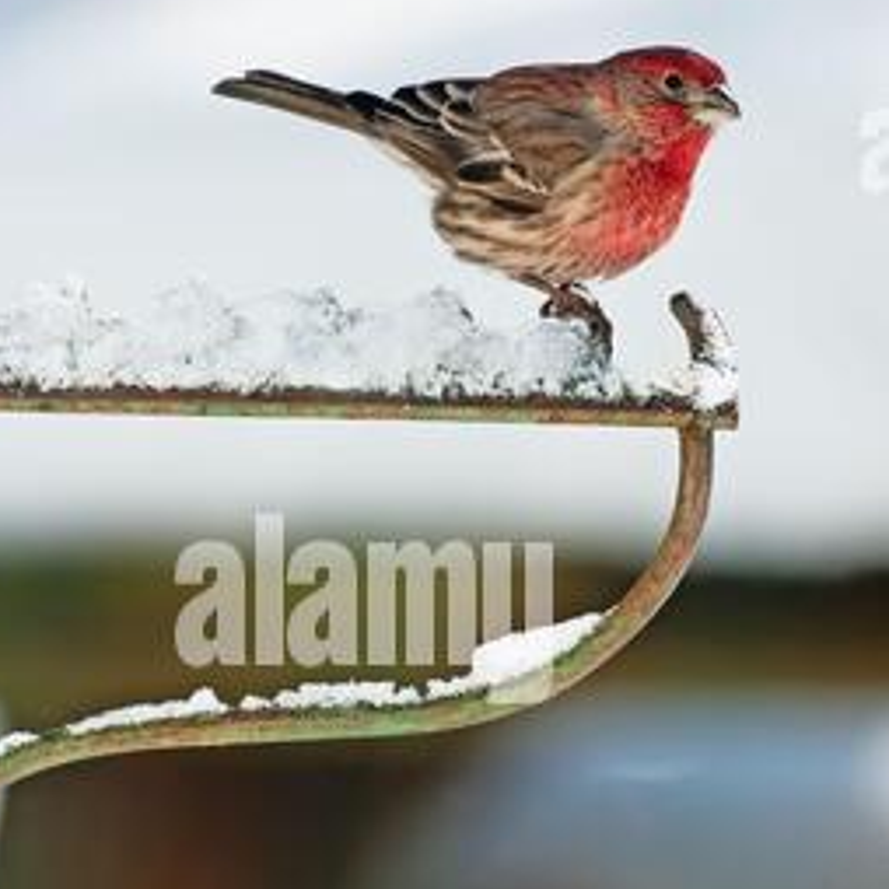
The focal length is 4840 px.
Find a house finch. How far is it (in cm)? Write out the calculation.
Pixel: (540, 159)
Edge pixels: (218, 92), (691, 173)
Size in pixels = √((691 − 218)² + (173 − 92)²) = 480 px
Actual size ≈ 12.3 cm
Distance from the camera = focal length × actual size / size in pixels = 4840 × 12.3 / 480 = 124.0 cm
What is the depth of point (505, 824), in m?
1.534
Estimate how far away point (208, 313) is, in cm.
80.3
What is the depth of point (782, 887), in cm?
149.1
